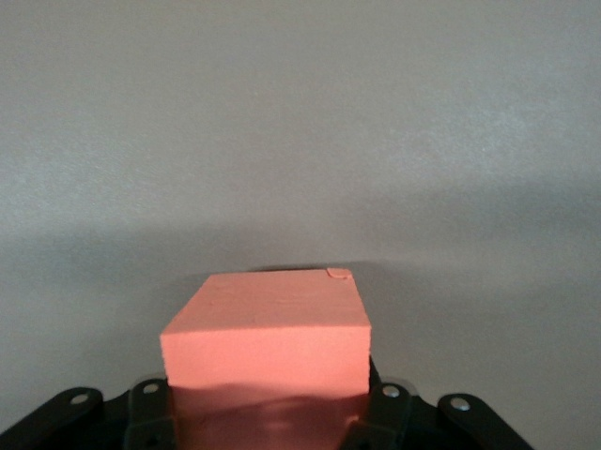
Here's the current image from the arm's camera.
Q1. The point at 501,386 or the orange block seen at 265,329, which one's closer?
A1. the orange block seen at 265,329

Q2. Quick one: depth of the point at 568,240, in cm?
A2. ~18.3 cm

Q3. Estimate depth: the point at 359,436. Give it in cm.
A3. ~8.6 cm

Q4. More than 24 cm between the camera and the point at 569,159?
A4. no

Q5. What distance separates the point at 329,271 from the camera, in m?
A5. ~0.163 m

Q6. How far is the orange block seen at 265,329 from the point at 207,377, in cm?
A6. ~2.3 cm

